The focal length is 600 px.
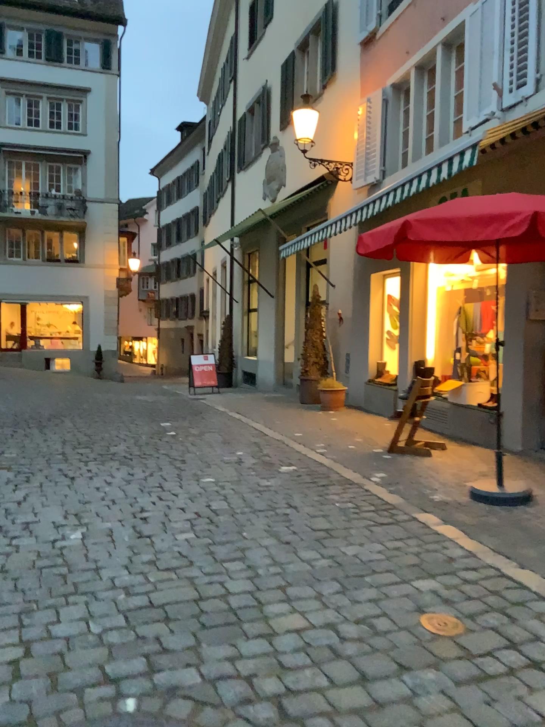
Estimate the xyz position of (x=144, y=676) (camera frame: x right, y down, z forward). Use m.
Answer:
(-0.44, 1.12, 2.11)

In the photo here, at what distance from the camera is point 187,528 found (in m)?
3.72

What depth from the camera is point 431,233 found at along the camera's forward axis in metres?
3.78

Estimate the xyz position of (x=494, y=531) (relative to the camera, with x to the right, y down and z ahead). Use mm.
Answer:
(1380, 1088, 3732)

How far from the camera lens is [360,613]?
265 cm

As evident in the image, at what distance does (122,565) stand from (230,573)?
0.56m

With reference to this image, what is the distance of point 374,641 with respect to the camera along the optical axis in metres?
2.42

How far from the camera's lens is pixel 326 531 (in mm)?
3736

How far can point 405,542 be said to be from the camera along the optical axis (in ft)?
11.7

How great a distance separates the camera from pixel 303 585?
292 centimetres

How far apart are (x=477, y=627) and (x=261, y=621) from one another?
925 mm

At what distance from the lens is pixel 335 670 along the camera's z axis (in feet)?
7.27

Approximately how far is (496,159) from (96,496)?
3647mm

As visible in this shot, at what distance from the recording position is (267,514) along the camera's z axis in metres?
4.06

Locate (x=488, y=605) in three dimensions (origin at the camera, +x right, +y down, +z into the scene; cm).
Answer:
(100, 115, 279)

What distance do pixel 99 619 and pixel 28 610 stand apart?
329mm
